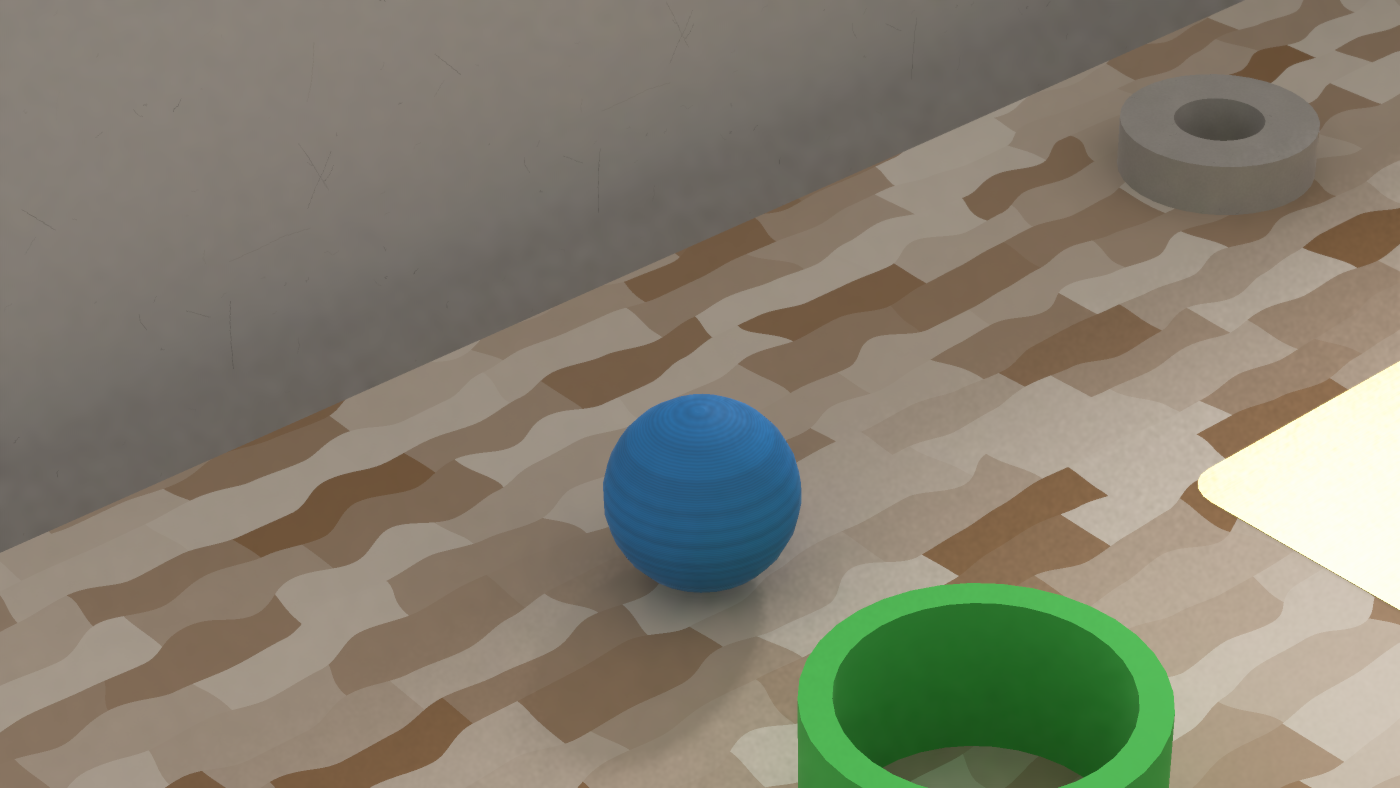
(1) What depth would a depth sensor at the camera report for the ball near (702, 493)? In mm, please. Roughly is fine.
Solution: The distance between the lens and the ball near (702, 493) is 814 mm.
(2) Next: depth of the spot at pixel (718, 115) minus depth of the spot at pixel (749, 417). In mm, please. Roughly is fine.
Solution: The depth gap between the spot at pixel (749, 417) and the farther spot at pixel (718, 115) is 259 mm.
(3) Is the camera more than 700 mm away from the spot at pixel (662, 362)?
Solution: Yes
